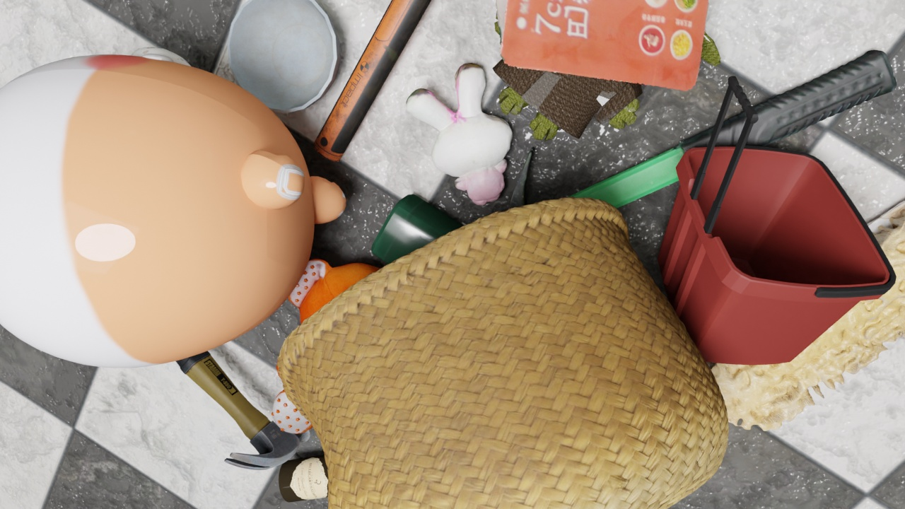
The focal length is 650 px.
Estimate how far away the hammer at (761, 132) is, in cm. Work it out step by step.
Opposite edges: (576, 195), (891, 64)
Actual size across the line of sight ≈ 28.8 cm
Size in pixels = √((891 − 576)² + (195 − 64)²) = 341 px
Depth = focal length × actual size / size in pixels = 650 × 28.8 / 341 = 54.9 cm
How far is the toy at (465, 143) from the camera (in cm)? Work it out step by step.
Opposite edges: (423, 88), (482, 205)
Actual size across the line of sight ≈ 11.7 cm
Size in pixels = √((482 − 423)² + (205 − 88)²) = 131 px
Depth = focal length × actual size / size in pixels = 650 × 11.7 / 131 = 58.1 cm
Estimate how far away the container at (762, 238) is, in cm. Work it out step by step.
Opposite edges: (729, 79), (882, 295)
Actual size across the line of sight ≈ 18.9 cm
Size in pixels = √((882 − 729)² + (295 − 79)²) = 265 px
Depth = focal length × actual size / size in pixels = 650 × 18.9 / 265 = 46.4 cm
